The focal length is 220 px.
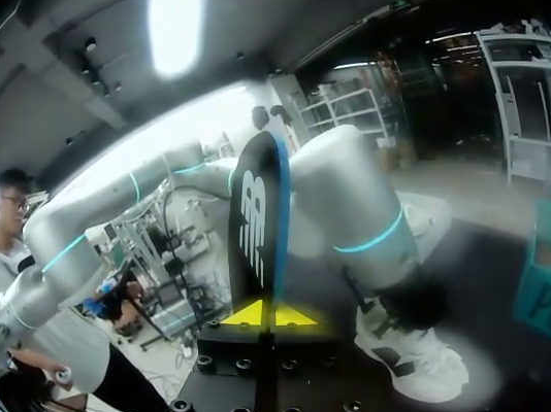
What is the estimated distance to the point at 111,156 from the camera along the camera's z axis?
3.491 metres

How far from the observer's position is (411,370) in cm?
24.2

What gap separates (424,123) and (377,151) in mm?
1687

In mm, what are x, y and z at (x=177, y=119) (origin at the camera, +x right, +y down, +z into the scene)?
(-1986, -1803, 3925)

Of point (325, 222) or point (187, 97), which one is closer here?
point (325, 222)

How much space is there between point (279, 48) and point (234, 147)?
2.462 m

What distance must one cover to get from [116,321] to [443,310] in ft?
9.161

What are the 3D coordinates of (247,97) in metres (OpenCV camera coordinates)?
(-0.610, -2.404, 4.350)

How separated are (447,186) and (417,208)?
2.109 meters

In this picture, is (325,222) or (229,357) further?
(325,222)

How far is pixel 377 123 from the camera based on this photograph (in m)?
3.297

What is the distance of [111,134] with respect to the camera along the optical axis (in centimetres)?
346.4

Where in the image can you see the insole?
(258,220)

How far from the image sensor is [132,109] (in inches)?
138.63

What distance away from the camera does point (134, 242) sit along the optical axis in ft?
5.524

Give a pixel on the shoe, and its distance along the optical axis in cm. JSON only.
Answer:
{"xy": [412, 370], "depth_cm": 24.2}

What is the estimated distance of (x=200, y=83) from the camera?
393.5cm

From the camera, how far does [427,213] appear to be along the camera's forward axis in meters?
0.615

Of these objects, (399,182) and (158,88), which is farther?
(158,88)
